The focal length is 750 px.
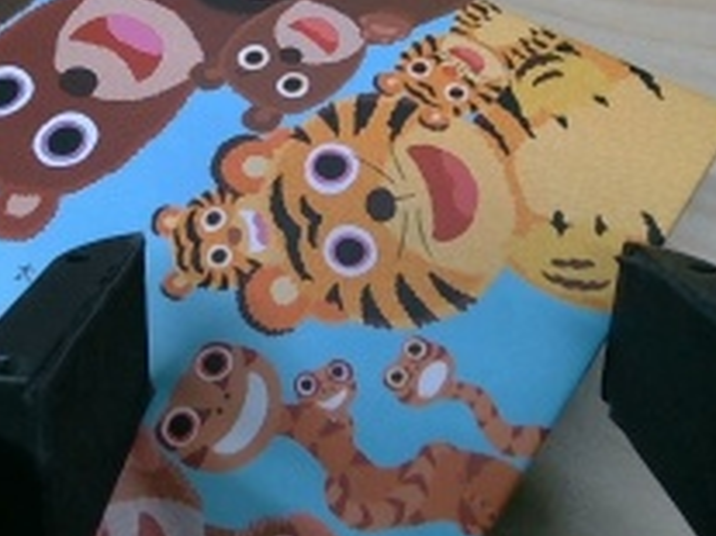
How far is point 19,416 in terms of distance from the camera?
60 mm

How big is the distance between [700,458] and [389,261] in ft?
0.161

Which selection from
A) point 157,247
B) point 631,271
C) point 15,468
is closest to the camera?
point 15,468

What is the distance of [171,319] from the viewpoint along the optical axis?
0.109 metres

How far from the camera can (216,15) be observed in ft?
0.445

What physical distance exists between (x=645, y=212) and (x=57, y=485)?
0.292ft

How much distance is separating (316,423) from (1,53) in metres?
0.092

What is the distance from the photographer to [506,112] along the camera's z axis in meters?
0.123

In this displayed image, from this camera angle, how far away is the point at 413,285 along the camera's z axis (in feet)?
0.362

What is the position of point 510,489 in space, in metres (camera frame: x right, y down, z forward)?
(0.019, 0.028, 0.098)

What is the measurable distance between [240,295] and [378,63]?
48mm

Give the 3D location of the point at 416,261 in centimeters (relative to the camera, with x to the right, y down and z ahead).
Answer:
(0.8, -0.1, 11.2)

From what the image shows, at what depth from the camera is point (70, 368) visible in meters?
0.066

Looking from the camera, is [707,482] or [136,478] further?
[136,478]

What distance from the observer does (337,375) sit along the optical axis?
0.105 m

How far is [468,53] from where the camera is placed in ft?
0.424

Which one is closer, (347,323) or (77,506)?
(77,506)

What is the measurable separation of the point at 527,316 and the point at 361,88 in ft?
0.157

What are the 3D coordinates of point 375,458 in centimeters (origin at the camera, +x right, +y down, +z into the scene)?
(0.2, 2.5, 9.9)

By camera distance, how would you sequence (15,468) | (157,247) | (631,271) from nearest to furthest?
(15,468) < (631,271) < (157,247)

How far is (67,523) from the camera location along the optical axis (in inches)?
2.62

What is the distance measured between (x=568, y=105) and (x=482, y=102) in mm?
14

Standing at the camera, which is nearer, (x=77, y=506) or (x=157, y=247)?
(x=77, y=506)
